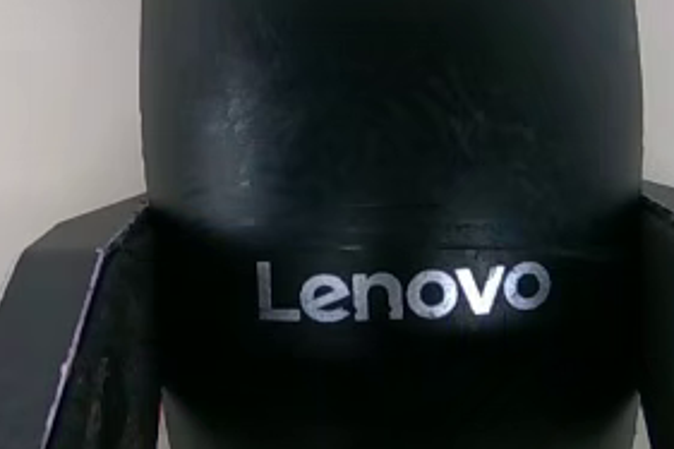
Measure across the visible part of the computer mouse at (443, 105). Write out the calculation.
Real size ≈ 5.1 cm
Endpoints: (142, 105), (639, 105)
Size in the image = 639 − 142 = 497 px
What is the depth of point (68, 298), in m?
0.07
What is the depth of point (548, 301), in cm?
8.1
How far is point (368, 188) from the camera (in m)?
0.08
